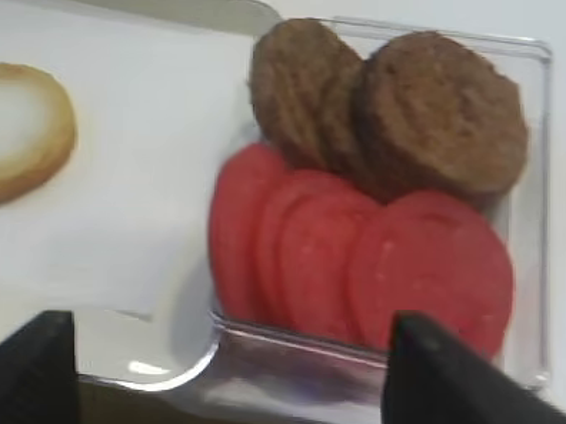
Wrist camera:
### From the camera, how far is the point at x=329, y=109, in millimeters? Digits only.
342

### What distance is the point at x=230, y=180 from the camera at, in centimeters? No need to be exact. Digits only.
29

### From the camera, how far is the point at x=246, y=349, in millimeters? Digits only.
308

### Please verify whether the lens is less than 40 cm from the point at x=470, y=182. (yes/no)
Yes

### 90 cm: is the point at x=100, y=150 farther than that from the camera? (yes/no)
No

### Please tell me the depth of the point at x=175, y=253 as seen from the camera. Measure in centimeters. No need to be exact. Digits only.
35

